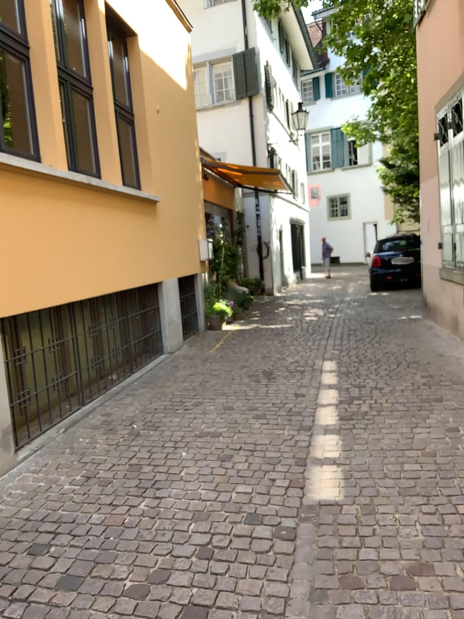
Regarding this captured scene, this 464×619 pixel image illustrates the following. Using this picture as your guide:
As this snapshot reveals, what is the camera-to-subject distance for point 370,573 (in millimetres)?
2207

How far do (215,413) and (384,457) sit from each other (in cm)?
156

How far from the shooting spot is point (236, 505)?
9.29 feet

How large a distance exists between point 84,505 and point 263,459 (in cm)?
116

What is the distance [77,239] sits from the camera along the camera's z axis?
454cm

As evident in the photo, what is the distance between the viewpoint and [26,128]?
4.15m

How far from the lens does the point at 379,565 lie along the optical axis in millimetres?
2244

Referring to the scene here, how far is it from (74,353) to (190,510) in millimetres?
2370

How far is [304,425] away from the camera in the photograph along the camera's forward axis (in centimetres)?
400

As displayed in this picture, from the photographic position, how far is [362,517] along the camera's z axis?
2627 millimetres

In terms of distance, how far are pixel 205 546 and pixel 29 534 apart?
0.94 metres

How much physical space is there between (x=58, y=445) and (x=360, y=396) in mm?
2531

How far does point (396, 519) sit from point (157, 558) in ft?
3.87

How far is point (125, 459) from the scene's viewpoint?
11.5 ft

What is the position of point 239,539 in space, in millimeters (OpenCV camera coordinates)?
(31, 1123, 2514)

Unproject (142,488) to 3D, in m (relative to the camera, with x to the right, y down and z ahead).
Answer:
(-0.54, 1.07, 3.08)

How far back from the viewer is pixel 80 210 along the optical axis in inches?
183

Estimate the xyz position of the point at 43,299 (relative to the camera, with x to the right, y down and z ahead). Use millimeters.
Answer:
(-1443, -60, 3947)
